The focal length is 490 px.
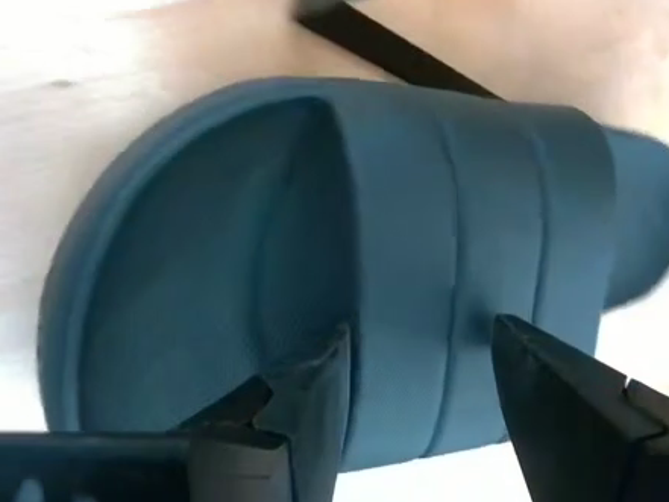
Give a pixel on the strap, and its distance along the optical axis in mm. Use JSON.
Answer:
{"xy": [451, 272], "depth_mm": 112}

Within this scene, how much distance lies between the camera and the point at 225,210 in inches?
4.78

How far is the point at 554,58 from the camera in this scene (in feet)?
0.66

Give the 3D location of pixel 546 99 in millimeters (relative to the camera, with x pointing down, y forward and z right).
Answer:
(-66, 206, 92)

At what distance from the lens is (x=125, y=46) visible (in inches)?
4.46

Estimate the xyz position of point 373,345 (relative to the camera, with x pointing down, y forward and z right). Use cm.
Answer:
(2.1, 10.8, 0.9)

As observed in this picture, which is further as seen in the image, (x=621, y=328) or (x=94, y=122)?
(x=621, y=328)

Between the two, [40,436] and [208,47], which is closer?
[40,436]

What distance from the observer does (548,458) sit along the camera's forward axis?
7.7cm

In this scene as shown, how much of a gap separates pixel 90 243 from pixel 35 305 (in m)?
0.02

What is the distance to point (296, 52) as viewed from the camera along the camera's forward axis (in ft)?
0.45

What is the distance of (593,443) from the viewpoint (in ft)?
0.21

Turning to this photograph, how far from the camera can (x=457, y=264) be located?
0.11 meters

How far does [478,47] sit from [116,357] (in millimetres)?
154

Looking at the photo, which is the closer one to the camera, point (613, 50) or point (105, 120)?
point (105, 120)

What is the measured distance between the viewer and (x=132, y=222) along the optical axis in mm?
115

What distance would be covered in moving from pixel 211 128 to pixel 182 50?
2.2cm

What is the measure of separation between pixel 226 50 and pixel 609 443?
0.388ft
